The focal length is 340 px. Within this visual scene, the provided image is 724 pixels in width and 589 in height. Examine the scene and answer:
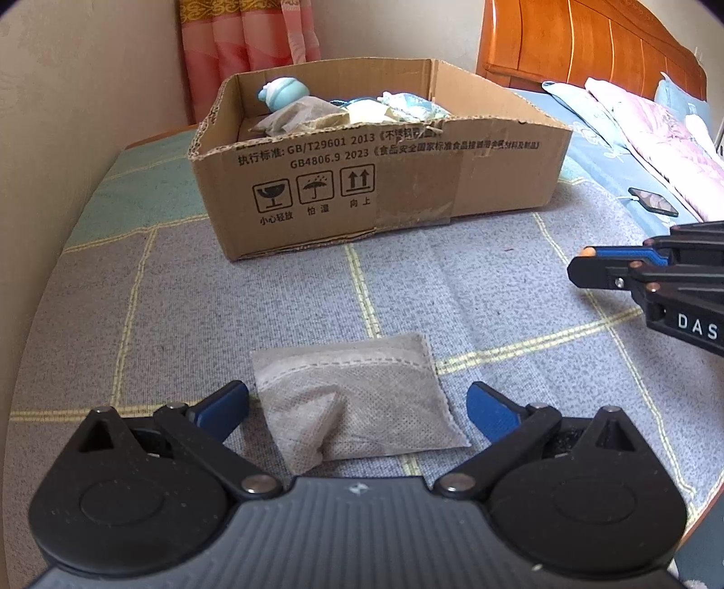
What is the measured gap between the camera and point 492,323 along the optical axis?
0.179 m

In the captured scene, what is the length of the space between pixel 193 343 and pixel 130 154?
0.335m

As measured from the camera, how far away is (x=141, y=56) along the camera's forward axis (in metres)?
0.361

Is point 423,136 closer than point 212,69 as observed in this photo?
Yes

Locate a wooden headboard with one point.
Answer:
(588, 41)

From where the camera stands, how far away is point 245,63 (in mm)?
595

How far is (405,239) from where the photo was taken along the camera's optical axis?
0.720 feet

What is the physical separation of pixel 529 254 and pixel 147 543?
0.248m

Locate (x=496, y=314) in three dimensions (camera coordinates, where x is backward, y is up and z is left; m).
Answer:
(-0.182, -0.006, -0.079)

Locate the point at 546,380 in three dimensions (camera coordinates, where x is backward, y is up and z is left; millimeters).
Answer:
(-155, -40, -99)

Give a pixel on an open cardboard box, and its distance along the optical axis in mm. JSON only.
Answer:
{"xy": [375, 190], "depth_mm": 191}

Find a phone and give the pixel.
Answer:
(653, 199)

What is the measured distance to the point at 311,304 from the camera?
0.611 ft

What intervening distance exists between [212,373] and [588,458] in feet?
0.530

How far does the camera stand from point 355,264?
0.670ft

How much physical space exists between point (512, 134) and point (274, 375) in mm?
197

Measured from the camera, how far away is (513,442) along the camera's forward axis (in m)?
0.071

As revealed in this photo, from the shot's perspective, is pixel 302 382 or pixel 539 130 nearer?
pixel 302 382

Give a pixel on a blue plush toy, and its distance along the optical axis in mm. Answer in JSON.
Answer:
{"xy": [283, 92], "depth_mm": 293}

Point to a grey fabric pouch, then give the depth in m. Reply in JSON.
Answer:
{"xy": [357, 403], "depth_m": 0.130}

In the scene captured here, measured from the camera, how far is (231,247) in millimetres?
192
